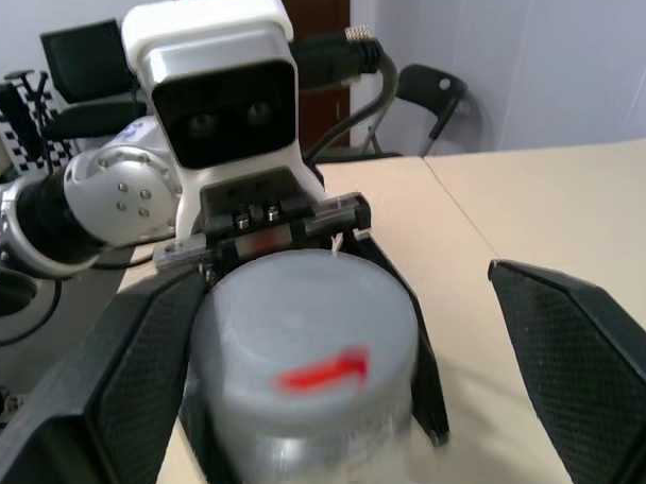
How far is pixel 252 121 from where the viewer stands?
4.89 inches

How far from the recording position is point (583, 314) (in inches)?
2.71

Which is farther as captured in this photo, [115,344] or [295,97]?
[295,97]

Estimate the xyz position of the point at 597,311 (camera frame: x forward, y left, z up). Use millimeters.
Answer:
(69, -45, -12)

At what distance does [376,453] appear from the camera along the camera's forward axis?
0.080 m

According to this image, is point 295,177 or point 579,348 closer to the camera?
point 579,348

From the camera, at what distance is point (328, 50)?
0.130 m

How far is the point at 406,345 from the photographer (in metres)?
0.083

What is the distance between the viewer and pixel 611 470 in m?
0.063

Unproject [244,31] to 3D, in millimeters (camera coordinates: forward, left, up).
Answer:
(109, 21, 56)

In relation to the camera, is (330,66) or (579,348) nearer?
(579,348)

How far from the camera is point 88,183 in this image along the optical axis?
0.211 metres

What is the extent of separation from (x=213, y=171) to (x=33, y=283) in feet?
0.622

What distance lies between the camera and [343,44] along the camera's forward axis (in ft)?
0.430

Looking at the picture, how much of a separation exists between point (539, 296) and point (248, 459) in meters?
0.064

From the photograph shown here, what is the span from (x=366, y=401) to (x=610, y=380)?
0.038 metres

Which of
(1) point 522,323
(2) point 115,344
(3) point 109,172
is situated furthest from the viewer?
(3) point 109,172

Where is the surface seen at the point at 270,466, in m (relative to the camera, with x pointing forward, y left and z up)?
(0.076, 0.010, -0.041)

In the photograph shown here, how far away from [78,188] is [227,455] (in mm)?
183

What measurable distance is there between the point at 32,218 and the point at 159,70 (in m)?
0.173

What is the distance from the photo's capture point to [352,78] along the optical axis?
13.9cm

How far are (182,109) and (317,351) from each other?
75 millimetres

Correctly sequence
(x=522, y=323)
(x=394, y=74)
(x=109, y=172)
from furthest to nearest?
(x=109, y=172), (x=394, y=74), (x=522, y=323)
